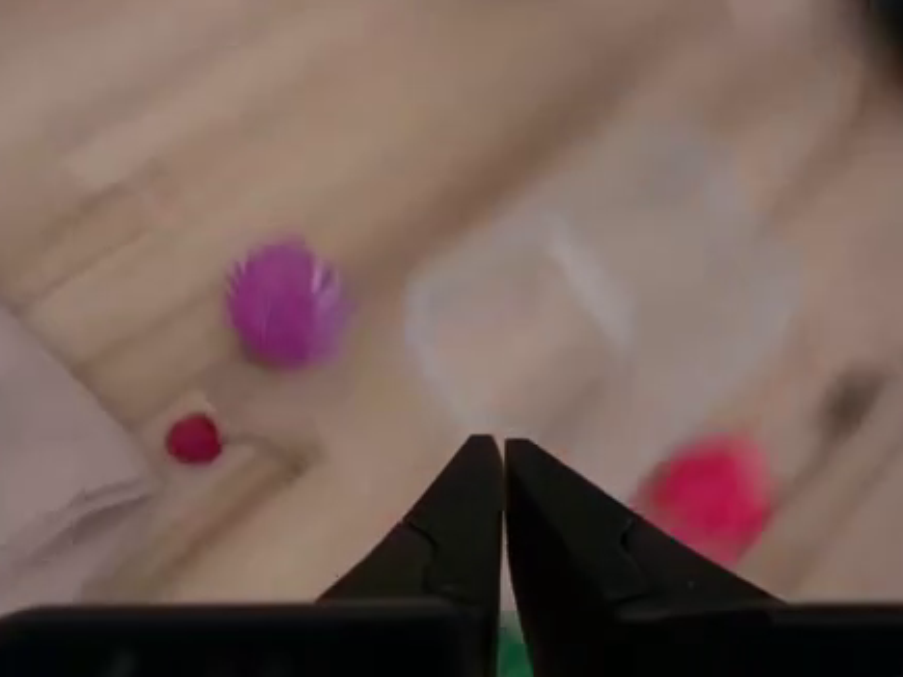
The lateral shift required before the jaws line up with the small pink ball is seventy-seven millimetres to the left.
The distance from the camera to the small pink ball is two hundred eighty-eight millimetres.
